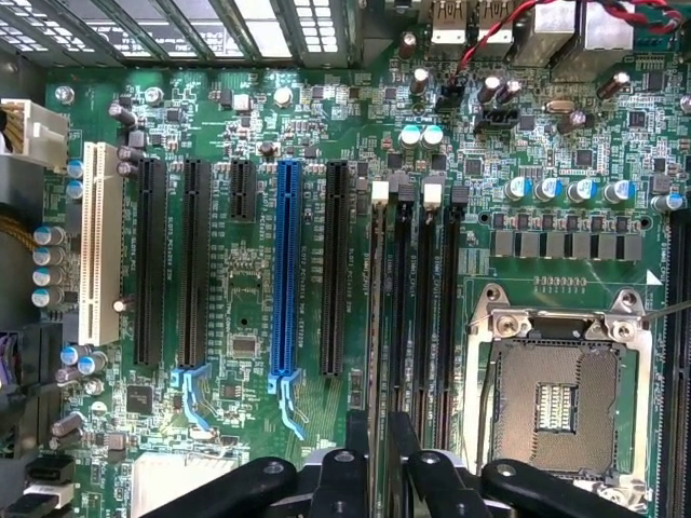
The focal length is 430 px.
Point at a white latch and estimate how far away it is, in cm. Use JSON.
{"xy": [378, 193], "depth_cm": 16.6}
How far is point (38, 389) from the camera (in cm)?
17.6
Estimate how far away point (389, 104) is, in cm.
18.4
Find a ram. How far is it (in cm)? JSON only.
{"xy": [375, 313], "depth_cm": 18.2}
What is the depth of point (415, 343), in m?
0.183
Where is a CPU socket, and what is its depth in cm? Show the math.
Location: (561, 394)
Edges: (465, 380), (649, 388)
Apparent span = sqrt((649 - 465)^2 + (388 - 380)^2) = 184 px
Actual span ≈ 7.7 cm
Distance from the camera = focal length * actual span / apparent span = 430 * 7.7 / 184 = 18.0 cm
